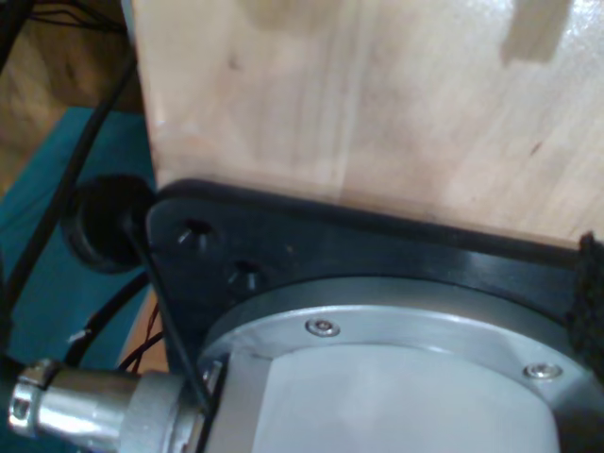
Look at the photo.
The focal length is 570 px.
Input: Which is closer to where the photo was taken from, the spot at (293,33) or the spot at (595,344)? Reply in plain English.
Output: When the spot at (293,33) and the spot at (595,344) are compared by distance to the camera, the closer is the spot at (293,33).
Input: Which of these two is further from the camera: the black mounting plate at pixel (311,236), the spot at (421,32)? Reply in plain English.
Output: Measured from the camera, the farther of the black mounting plate at pixel (311,236) and the spot at (421,32) is the black mounting plate at pixel (311,236).
Input: Camera-to-spot at (290,354) range? Reply in plain English.
Output: Looking through the camera, the spot at (290,354) is about 14.6 cm away.
Input: Give me the range from the camera to the spot at (65,116). Reply in plain English.
Output: The distance between the camera and the spot at (65,116) comes out to 121.9 cm.
